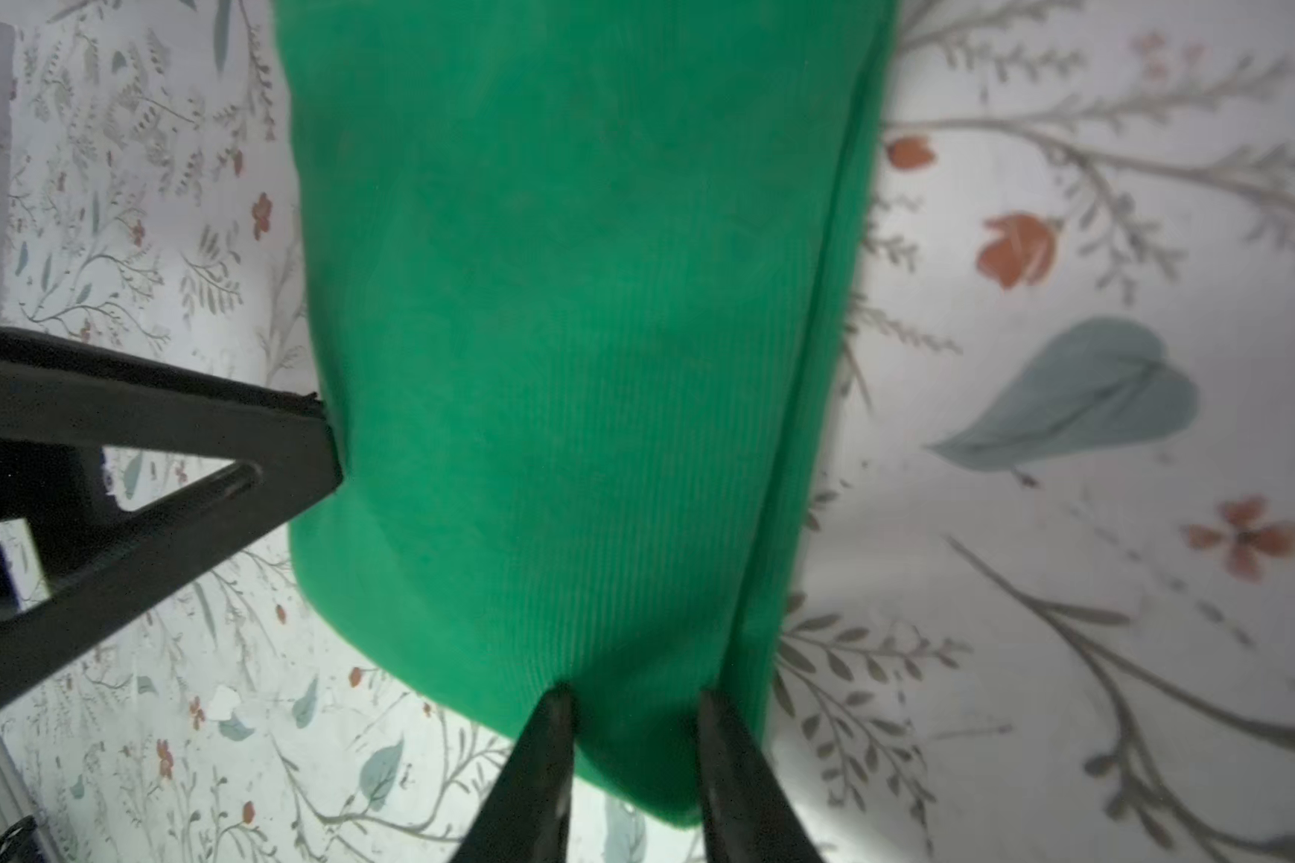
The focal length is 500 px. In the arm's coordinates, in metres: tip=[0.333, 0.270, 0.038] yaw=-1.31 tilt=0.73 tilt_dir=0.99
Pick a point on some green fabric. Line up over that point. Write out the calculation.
Green fabric: at (584, 178)
Where the gripper would land: (646, 707)
Gap right in the picture ≈ -0.005 m
Gap up in the picture ≈ 0.097 m
Picture right, in the arm's axes = (cos(yaw), sin(yaw)) = (cos(-1.31), sin(-1.31)) = (0.258, -0.966)
Picture up, in the arm's axes = (-sin(yaw), cos(yaw)) = (0.966, 0.258)
Move = gap right × picture right + gap up × picture up = -0.005 × (0.258, -0.966) + 0.097 × (0.966, 0.258) = (0.092, 0.030) m
Goal = tip + move = (0.333, 0.270) + (0.092, 0.030) = (0.425, 0.300) m
Length of the move = √(0.092² + 0.030²) = 0.097 m
Lined up before the move (within 0.02 m)? 0.097 ≥ 0.02, so no
